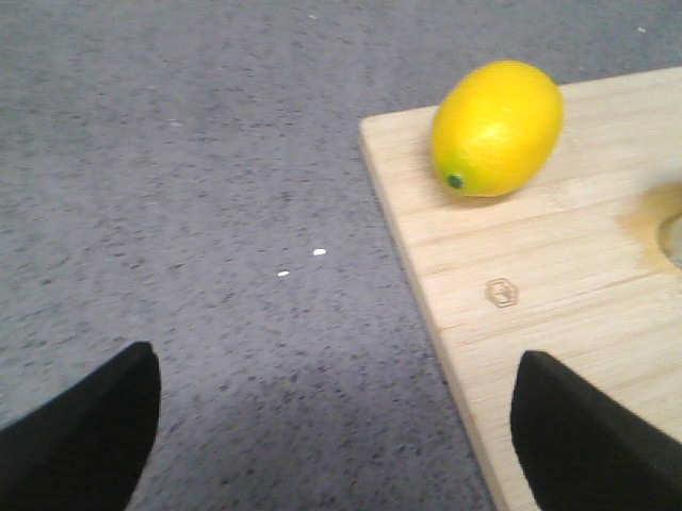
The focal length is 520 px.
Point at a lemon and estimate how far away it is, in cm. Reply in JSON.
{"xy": [496, 128], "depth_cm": 26.1}
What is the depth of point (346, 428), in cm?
25.3
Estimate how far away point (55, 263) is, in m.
0.287
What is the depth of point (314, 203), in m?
0.321
